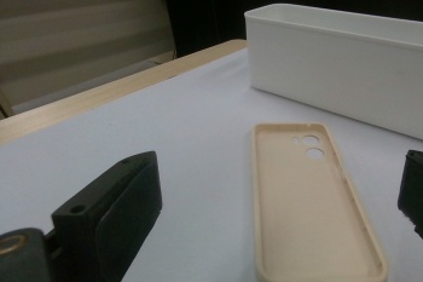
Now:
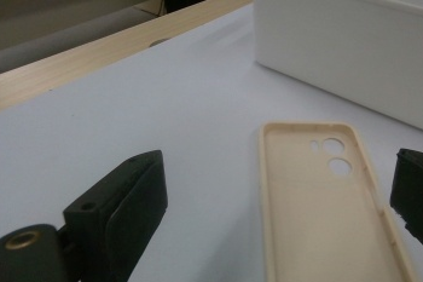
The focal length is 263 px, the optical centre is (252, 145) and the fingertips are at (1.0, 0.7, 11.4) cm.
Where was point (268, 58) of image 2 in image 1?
[261, 82]
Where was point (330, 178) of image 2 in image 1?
[307, 161]
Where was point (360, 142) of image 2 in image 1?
[331, 136]
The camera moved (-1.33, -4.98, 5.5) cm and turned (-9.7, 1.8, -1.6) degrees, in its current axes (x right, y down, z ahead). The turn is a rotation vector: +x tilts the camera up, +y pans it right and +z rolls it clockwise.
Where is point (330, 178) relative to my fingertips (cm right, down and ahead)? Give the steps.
Match in image 1: (307, 161)
Lens distortion: small
Corrected for the turn = (307, 161) rotated by (9.7, -1.8, 1.6) degrees = (299, 118)
Parallax in y = 118 - 178 = -60 px
Pixels from centre = 118 - 145 = -27 px
Depth = (focal length * move down - pixels from centre * move ahead) / parallax = (263 * (-4.98) - (-27) * 5.5) / (-60) = (-1309.74 - (-148.5)) / (-60) = -1161.24 / (-60) = 19.4 cm
Right of the camera = (x - centre x) * depth / focal length = (330 - 252) * 19.4 / 263 = 5.8 cm
Down from the camera = (y - centre y) * depth / focal length = (178 - 145) * 19.4 / 263 = 2.4 cm
Offset = (right, down, depth) - fingertips = (5.8, 2.4, 19.4) - (1.0, 0.7, 11.4) = (4.8, 1.7, 8.0) cm
Would the fingertips close on that exact spot? no
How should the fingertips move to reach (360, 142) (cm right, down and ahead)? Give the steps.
Match in image 1: (331, 136)
Lens distortion: small
Corrected for the turn = (331, 136) rotated by (9.7, -1.8, 1.6) degrees = (324, 93)
Parallax in y = 93 - 142 = -49 px
Pixels from centre = 93 - 145 = -52 px
Depth = (focal length * move down - pixels from centre * move ahead) / parallax = (263 * (-4.98) - (-52) * 5.5) / (-49) = (-1309.74 - (-286)) / (-49) = -1023.74 / (-49) = 20.9 cm
Right of the camera = (x - centre x) * depth / focal length = (360 - 252) * 20.9 / 263 = 8.6 cm
Down from the camera = (y - centre y) * depth / focal length = (142 - 145) * 20.9 / 263 = -0.2 cm
Offset = (right, down, depth) - fingertips = (8.6, -0.2, 20.9) - (1.0, 0.7, 11.4) = (7.6, -0.9, 9.5) cm
Would the fingertips close on that exact spot? no
